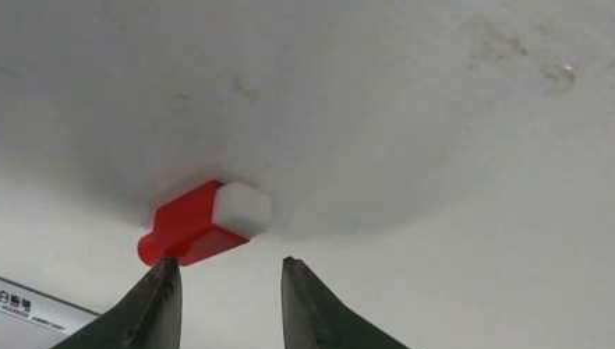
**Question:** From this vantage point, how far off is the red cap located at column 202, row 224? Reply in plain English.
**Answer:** In camera coordinates, the red cap located at column 202, row 224 has a depth of 13.1 cm.

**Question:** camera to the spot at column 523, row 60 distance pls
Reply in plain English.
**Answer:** In this image, the depth of the spot at column 523, row 60 is roughly 9.9 cm.

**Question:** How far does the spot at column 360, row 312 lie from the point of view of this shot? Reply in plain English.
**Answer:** Relative to the camera, the spot at column 360, row 312 sits at a depth of 20.4 cm.

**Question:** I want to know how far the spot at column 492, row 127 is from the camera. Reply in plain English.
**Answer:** The spot at column 492, row 127 is at a depth of 11.4 cm.

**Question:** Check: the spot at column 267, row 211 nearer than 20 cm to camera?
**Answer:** yes

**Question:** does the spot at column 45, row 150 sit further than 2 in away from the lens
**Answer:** yes

